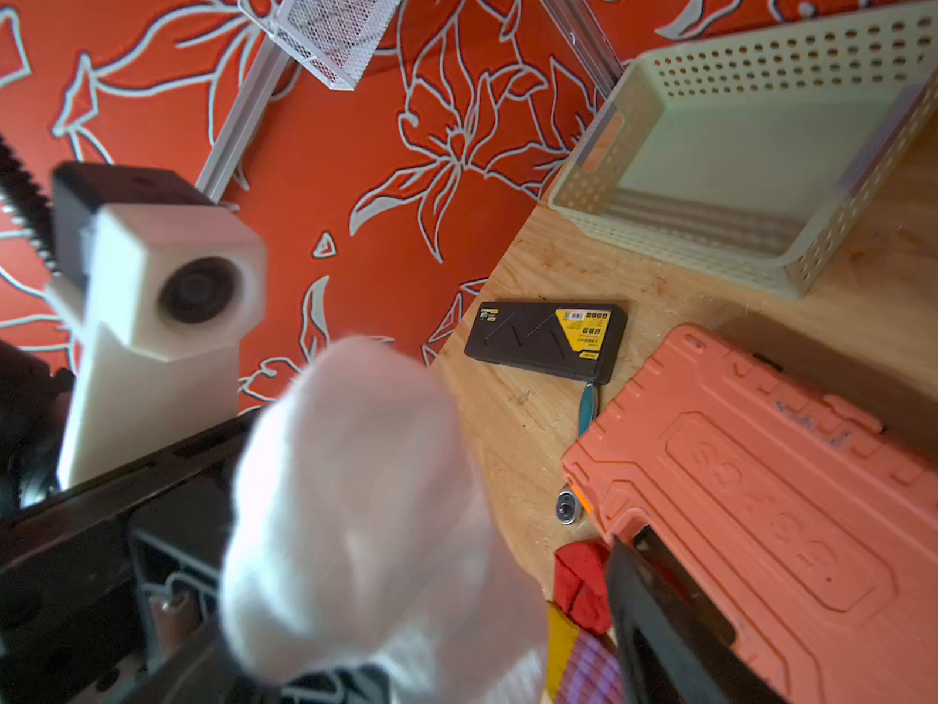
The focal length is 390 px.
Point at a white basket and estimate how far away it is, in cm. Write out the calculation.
Location: (749, 135)
Endpoints: (676, 45), (877, 188)
Size in pixels = √((877 − 676)² + (188 − 45)²) = 247 px
Actual size ≈ 25.8 cm
Depth = focal length × actual size ÷ size in pixels = 390 × 25.8 ÷ 247 = 40.7 cm
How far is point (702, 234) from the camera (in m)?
0.437
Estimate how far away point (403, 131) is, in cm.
59.5
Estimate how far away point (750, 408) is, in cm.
30.3
